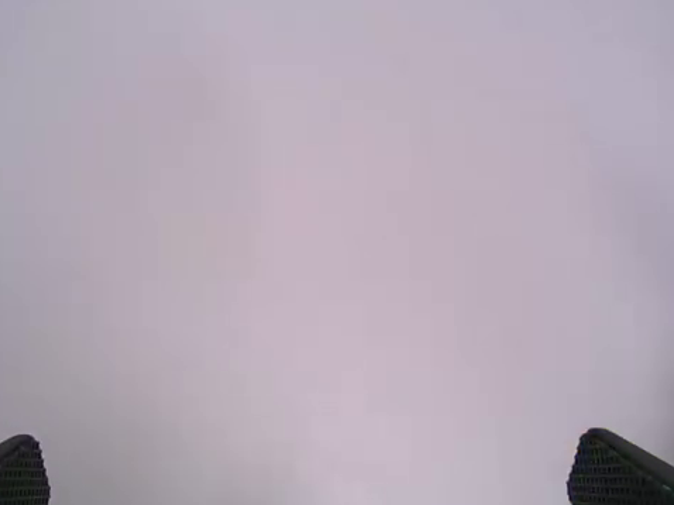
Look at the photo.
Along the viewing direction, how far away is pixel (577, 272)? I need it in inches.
10.6 in
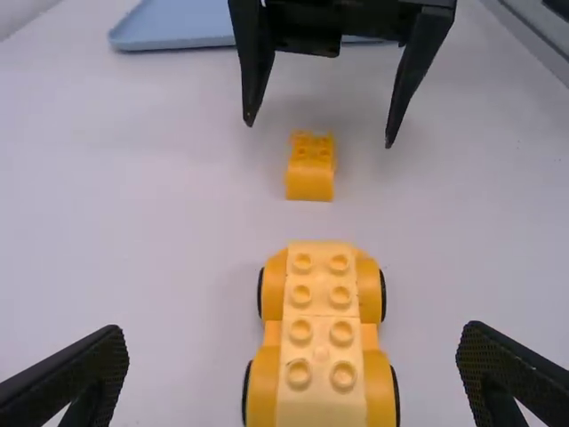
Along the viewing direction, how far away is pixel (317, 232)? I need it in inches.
8.7 in
